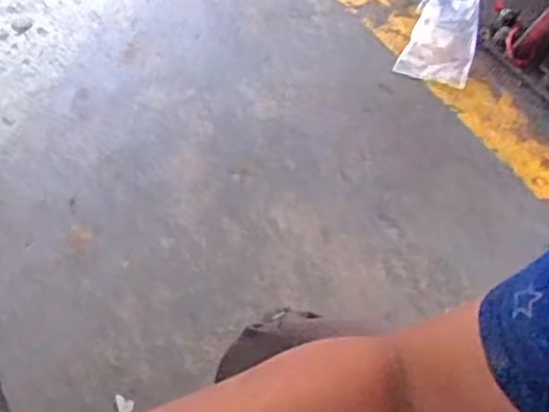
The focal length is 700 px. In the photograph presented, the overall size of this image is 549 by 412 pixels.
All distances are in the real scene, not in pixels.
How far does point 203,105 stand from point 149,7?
25.7 centimetres

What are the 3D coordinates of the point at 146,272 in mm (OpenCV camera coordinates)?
(-178, 91, 969)

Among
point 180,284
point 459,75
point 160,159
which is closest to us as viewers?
point 180,284

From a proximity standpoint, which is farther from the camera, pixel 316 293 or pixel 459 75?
pixel 459 75

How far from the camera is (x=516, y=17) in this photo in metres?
1.29

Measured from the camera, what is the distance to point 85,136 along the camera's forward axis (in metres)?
1.11

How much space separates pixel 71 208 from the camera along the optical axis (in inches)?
40.55

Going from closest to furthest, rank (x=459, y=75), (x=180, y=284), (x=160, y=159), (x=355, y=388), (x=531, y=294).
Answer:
(x=531, y=294)
(x=355, y=388)
(x=180, y=284)
(x=160, y=159)
(x=459, y=75)

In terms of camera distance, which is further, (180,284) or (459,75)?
(459,75)

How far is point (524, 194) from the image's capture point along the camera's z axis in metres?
1.08

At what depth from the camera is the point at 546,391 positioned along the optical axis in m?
0.29

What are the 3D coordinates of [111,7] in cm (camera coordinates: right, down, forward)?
(-30.6, -37.2, 131.9)

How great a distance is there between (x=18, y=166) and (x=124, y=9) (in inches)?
15.79

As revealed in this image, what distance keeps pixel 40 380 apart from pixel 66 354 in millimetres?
46

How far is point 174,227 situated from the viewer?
1.02 metres

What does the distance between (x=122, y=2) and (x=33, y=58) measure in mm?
210

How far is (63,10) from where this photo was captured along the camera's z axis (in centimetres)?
129.9

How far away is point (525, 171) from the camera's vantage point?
111.6 cm

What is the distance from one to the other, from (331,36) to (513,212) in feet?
1.53

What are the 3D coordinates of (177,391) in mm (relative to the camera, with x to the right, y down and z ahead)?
(-121, 231, 871)

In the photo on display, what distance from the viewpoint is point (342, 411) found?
1.081ft

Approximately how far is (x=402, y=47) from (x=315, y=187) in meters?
0.37

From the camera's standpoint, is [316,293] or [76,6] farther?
[76,6]
